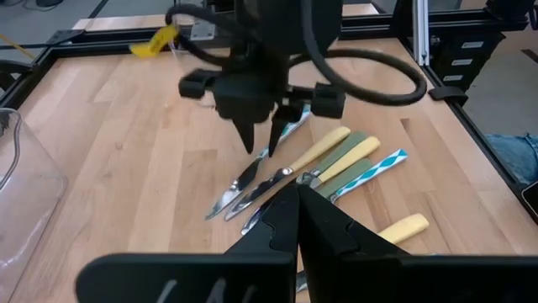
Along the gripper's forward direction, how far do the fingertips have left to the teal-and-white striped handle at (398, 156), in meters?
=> about 0.245 m
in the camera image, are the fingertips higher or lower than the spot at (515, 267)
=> higher
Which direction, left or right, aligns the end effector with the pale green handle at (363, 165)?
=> right
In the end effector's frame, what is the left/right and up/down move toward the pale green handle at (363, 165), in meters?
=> 0.111 m right / 0.082 m down
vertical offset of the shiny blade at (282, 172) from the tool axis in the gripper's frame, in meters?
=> 0.093 m down
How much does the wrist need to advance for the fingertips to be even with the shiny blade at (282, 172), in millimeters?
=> about 237 mm
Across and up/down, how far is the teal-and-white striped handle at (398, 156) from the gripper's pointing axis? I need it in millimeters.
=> 160 mm right / 72 mm down
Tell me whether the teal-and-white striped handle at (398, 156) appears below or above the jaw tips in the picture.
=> above
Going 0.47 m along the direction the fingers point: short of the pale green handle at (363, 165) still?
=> no
